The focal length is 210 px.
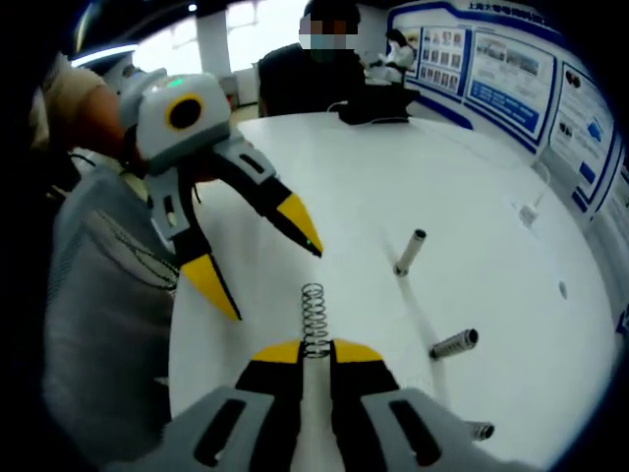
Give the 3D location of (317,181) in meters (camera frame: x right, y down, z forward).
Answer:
(0.000, -0.093, 0.302)

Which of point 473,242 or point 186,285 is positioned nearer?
point 186,285

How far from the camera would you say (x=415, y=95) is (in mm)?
446

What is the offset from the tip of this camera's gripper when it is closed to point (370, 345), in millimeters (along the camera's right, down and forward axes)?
(41, 26, 32)

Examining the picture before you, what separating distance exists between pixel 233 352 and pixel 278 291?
0.073 meters

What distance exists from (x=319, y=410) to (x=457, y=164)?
50.7 centimetres

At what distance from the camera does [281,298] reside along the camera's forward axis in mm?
186

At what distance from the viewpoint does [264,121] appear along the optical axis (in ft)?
1.689

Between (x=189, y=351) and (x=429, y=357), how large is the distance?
0.729ft

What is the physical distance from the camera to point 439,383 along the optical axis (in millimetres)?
127

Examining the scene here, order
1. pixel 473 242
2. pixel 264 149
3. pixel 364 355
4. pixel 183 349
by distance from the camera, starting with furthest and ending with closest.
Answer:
1. pixel 264 149
2. pixel 473 242
3. pixel 183 349
4. pixel 364 355

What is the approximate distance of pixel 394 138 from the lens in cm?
43.0

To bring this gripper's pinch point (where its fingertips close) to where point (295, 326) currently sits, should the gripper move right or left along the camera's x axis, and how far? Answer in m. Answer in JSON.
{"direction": "left", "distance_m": 0.023}

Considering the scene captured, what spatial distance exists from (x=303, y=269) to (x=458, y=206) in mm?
265

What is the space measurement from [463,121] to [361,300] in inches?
117.61

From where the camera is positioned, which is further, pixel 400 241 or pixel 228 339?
pixel 400 241

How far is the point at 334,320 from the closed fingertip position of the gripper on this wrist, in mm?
49

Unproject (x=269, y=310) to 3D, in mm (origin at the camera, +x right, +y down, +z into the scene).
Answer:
(-44, 61, 179)

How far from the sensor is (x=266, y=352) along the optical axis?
0.084 m

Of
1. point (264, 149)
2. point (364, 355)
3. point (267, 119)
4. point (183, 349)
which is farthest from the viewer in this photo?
point (267, 119)

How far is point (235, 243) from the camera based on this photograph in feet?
0.748

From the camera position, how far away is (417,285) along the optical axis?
7.56 inches

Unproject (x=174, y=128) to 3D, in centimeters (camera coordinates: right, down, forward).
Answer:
(-9.6, -7.7, 9.8)

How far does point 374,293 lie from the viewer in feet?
0.618

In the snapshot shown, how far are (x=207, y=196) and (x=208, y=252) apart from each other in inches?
8.37

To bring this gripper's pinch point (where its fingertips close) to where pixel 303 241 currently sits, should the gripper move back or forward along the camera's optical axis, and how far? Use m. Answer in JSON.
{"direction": "forward", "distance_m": 0.027}

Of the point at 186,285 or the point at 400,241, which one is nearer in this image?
the point at 186,285
